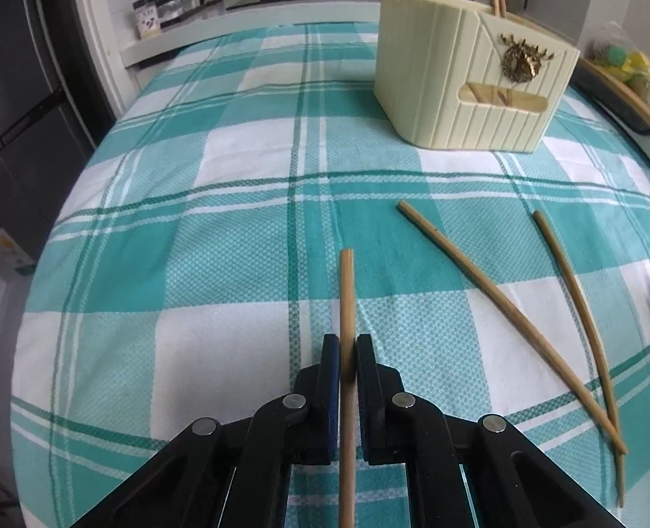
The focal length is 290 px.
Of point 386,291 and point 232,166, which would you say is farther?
point 232,166

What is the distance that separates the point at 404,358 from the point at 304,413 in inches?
3.11

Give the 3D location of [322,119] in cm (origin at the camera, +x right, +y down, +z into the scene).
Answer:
(-0.4, -13.3, 24.6)

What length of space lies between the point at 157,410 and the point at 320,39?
55.1 cm

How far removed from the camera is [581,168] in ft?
0.725

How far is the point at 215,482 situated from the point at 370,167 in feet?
0.688

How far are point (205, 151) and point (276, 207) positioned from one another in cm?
10.4

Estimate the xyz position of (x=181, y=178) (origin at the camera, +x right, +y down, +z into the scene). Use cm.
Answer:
(-11.8, -7.0, 21.3)

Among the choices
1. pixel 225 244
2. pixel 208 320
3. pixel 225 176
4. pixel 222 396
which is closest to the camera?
pixel 222 396

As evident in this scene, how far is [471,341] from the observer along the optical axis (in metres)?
0.138

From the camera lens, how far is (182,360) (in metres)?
0.138

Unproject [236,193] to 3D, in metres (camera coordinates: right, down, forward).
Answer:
(-0.063, -0.050, 0.199)

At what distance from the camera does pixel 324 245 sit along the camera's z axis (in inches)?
6.79

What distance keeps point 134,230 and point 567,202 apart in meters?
0.363

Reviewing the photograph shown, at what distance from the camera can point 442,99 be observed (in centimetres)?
17.9

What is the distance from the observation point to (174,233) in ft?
0.601

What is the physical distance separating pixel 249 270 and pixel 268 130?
14.4 centimetres

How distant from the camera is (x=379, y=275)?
161 mm

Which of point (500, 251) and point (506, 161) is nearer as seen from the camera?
point (500, 251)

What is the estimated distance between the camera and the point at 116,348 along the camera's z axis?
141mm

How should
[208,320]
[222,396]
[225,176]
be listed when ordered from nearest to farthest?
[222,396] < [208,320] < [225,176]

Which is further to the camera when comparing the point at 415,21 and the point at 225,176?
the point at 225,176

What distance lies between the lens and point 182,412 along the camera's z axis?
0.124 meters
